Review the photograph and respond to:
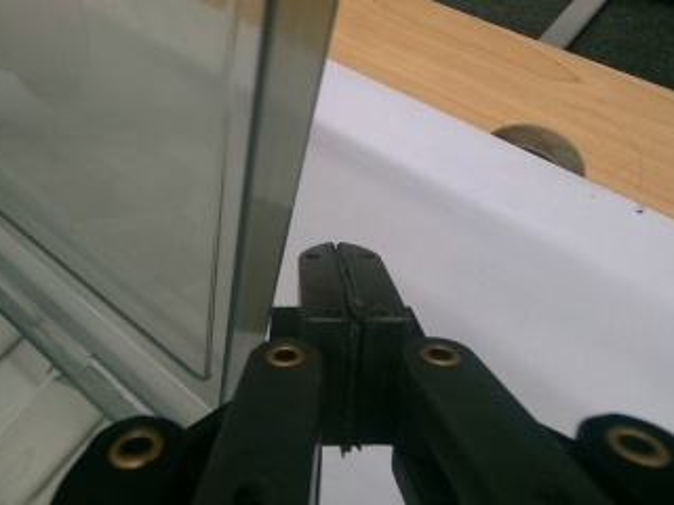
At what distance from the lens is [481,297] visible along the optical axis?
0.581 feet

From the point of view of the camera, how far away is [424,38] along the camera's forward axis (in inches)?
10.79

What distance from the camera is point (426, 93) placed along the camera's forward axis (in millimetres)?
254

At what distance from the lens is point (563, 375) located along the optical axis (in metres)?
0.164

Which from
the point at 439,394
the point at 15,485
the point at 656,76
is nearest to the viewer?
the point at 439,394

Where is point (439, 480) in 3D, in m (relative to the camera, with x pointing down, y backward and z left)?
(0.031, -0.064, -0.014)

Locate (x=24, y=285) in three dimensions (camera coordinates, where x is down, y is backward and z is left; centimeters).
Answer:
(1.0, -13.5, 9.8)

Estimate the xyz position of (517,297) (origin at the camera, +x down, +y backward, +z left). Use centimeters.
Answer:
(1.7, -17.7, -6.7)

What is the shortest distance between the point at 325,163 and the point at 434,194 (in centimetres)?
5.0

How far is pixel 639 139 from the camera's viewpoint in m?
0.238

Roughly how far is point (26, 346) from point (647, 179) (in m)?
0.279

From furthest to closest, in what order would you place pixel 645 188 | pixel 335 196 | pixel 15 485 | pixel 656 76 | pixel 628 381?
pixel 656 76 > pixel 645 188 > pixel 335 196 > pixel 628 381 > pixel 15 485

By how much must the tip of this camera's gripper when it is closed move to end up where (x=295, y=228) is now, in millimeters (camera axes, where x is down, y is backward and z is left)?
(-17, -77, 16)

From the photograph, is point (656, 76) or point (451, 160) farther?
point (656, 76)

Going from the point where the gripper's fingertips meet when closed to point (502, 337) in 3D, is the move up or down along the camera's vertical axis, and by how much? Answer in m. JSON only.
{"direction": "down", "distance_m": 0.024}

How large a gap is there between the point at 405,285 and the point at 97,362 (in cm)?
11.0

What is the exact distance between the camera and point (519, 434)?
0.184 feet

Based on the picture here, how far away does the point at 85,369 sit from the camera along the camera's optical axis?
11.9 centimetres

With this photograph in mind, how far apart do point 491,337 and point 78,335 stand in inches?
5.42

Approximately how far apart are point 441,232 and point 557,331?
5.5cm

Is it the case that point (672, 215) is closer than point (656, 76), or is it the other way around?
point (672, 215)

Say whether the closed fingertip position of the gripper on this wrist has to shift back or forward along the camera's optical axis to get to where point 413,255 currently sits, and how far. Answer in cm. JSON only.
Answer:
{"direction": "forward", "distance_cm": 7.2}

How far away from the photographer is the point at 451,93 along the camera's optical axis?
0.254 metres

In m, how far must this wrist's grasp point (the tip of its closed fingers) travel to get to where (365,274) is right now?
0.021

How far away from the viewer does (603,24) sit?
124.7cm

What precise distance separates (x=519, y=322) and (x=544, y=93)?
143mm

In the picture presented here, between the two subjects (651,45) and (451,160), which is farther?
(651,45)
